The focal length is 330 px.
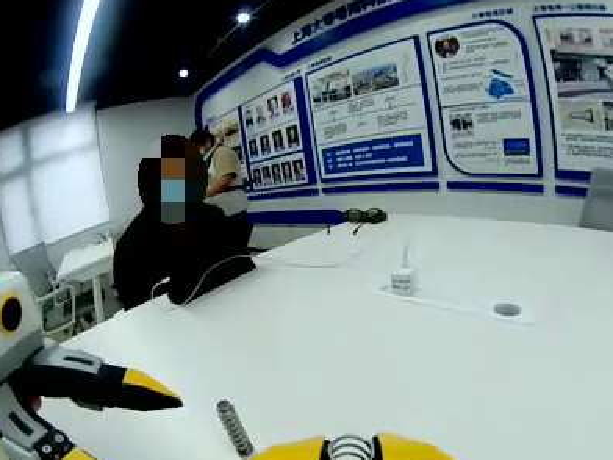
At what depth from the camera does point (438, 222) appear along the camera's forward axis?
96.4 centimetres

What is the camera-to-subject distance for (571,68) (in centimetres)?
129.3

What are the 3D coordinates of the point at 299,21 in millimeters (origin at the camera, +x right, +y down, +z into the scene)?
(-143, -2053, 2755)

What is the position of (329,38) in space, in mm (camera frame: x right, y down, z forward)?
(137, -1712, 2564)

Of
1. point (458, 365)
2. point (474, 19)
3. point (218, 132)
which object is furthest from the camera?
point (218, 132)

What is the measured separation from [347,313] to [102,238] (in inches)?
145.77

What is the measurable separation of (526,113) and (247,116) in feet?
9.62

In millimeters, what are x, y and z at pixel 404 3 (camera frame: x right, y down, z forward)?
(637, -1737, 1970)

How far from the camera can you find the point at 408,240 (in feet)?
2.69

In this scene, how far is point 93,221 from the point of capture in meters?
3.82

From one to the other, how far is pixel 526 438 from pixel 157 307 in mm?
714

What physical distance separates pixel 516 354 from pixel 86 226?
4762 millimetres

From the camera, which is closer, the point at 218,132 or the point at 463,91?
the point at 463,91

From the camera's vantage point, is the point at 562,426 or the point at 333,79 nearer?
the point at 562,426

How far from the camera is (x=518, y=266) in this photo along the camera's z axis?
0.53 metres

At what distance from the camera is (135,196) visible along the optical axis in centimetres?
421.8

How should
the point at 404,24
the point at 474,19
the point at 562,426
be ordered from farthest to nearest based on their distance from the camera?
the point at 404,24
the point at 474,19
the point at 562,426

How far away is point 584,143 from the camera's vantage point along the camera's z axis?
137.3 centimetres

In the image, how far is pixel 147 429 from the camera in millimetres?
283

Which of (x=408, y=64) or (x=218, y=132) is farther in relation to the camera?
(x=218, y=132)

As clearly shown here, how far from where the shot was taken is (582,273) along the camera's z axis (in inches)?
17.13

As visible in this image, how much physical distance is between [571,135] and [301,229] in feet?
8.93

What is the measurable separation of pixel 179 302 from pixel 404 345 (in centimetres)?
49.7
